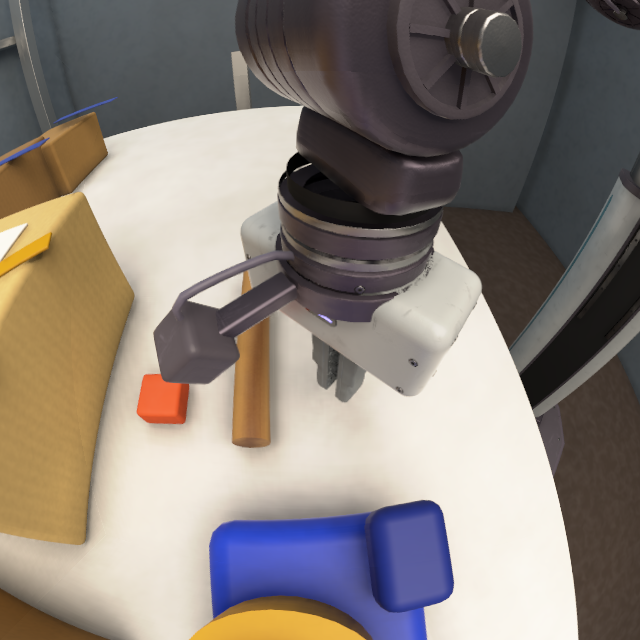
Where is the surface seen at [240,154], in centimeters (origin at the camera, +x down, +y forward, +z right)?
(-33.9, 57.6, -16.3)

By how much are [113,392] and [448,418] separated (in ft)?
1.028

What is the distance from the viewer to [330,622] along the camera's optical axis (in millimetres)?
96

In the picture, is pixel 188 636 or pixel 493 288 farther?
pixel 493 288

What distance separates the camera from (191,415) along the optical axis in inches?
9.86

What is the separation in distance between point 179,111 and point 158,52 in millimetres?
345

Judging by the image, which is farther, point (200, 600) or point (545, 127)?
point (545, 127)

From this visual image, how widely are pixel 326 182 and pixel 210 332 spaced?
8.5 cm

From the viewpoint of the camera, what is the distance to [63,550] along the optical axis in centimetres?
15.8

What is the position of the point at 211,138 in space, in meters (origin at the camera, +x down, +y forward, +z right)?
(-0.441, 0.653, -0.263)

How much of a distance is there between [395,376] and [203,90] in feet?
5.413

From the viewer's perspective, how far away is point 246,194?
1.537 ft

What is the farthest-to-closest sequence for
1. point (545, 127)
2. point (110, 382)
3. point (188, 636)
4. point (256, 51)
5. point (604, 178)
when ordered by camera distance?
point (545, 127)
point (604, 178)
point (110, 382)
point (188, 636)
point (256, 51)

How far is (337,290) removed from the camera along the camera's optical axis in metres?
0.118

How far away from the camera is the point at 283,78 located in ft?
0.220

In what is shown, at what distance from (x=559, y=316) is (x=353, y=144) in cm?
65.5

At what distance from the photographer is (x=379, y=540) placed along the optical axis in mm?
125

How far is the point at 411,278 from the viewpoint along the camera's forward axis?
0.114 metres

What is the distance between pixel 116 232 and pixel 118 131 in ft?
4.619

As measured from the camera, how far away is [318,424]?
0.250m

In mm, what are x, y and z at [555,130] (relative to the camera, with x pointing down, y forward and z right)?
(-1195, 1355, 1485)

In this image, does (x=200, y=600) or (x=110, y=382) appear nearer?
(x=200, y=600)

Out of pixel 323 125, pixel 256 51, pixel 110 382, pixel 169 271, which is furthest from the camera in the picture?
pixel 169 271
